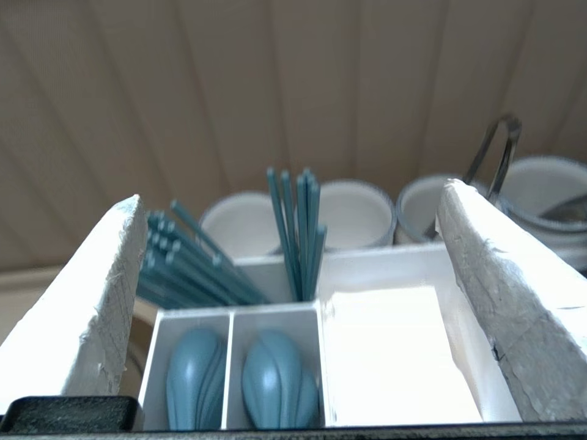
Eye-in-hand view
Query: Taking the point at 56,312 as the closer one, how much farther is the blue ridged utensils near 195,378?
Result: 237 mm
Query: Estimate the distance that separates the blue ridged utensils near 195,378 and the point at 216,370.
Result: 19 mm
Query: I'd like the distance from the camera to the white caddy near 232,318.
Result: 348 mm
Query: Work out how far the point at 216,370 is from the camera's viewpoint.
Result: 323 mm
